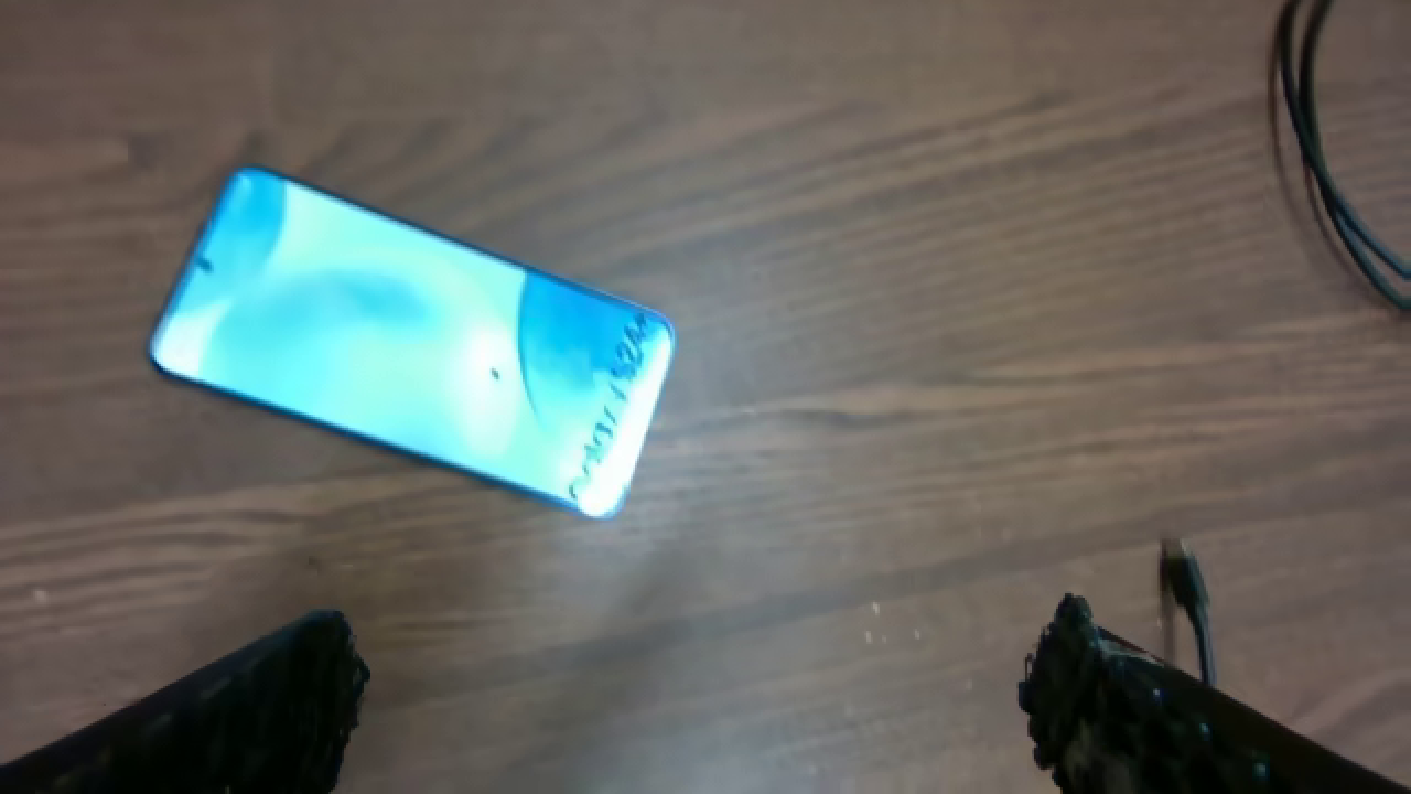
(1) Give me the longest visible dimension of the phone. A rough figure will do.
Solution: 16 centimetres
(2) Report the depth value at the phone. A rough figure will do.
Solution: 24 centimetres
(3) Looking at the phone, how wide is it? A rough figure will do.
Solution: 7 centimetres
